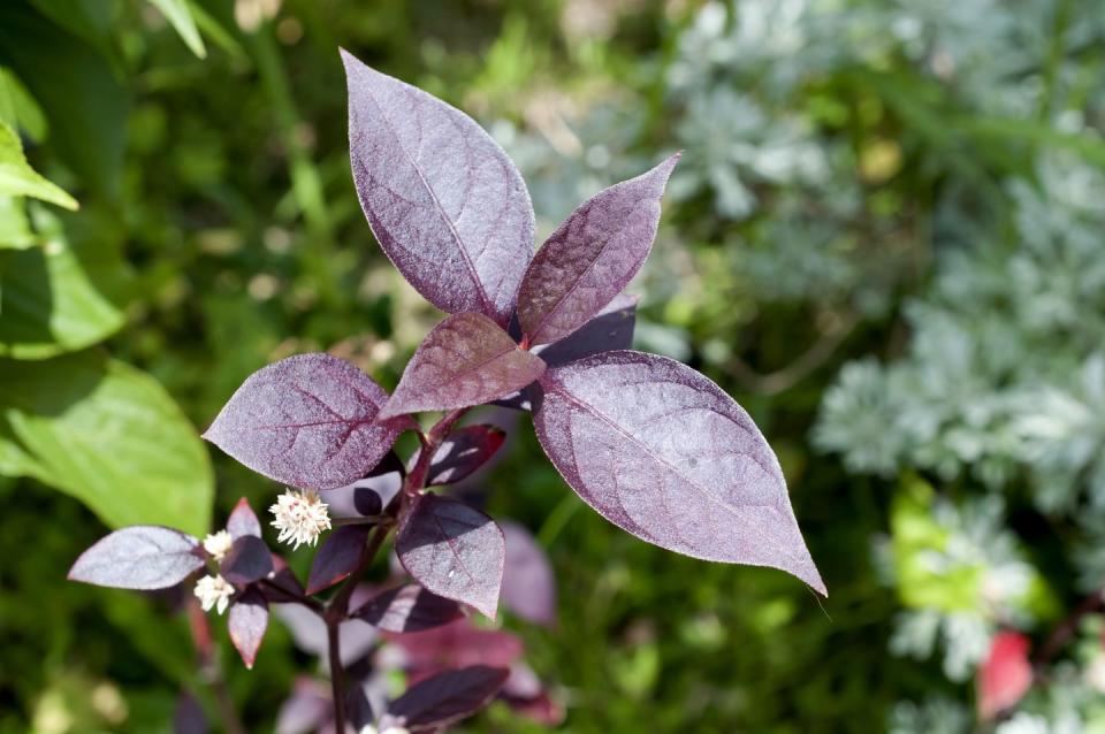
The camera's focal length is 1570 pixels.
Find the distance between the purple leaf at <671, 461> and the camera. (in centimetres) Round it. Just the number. 31
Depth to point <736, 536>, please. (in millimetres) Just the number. 302
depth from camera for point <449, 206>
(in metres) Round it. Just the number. 0.33
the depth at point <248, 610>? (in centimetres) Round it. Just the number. 35
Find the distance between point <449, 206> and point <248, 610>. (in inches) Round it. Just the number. 4
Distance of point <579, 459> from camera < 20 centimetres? no
